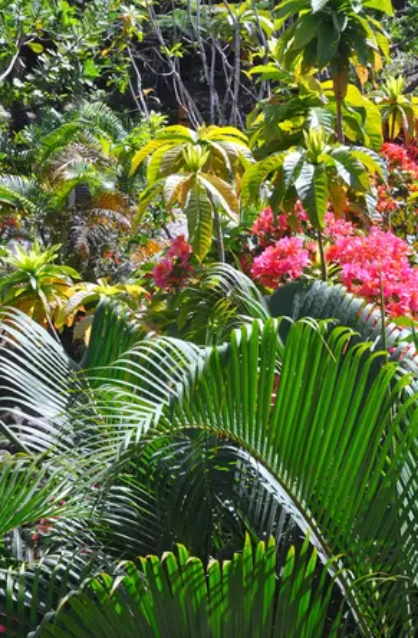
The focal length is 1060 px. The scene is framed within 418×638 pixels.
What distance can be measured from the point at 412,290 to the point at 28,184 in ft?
17.3

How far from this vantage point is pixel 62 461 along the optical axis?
2.80 metres

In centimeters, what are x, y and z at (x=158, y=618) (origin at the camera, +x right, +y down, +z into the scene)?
(-10, 59, 210)

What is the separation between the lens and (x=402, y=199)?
591 cm

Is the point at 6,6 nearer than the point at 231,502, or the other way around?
the point at 231,502

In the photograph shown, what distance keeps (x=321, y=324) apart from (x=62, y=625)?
3.05 feet

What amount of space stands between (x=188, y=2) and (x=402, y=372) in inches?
223

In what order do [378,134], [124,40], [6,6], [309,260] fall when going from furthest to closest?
[124,40]
[6,6]
[378,134]
[309,260]

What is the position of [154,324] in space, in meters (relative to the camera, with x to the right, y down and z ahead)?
(-0.23, 0.02, 4.44)

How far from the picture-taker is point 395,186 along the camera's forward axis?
5864 mm

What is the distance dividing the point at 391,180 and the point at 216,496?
3.44 meters

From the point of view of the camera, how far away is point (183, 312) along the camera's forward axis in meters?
4.15

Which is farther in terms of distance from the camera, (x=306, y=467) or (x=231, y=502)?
(x=231, y=502)

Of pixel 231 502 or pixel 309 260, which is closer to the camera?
pixel 231 502

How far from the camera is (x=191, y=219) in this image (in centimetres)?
467

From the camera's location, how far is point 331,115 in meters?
5.31

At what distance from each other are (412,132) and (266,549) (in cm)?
504

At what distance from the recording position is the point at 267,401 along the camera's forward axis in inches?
96.1

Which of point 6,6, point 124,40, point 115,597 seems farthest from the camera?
point 124,40

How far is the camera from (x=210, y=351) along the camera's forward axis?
98.7 inches

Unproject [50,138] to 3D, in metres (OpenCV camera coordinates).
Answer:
(-1.25, -1.42, 8.37)

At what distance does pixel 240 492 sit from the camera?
109 inches

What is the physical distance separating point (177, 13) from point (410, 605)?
1185 cm
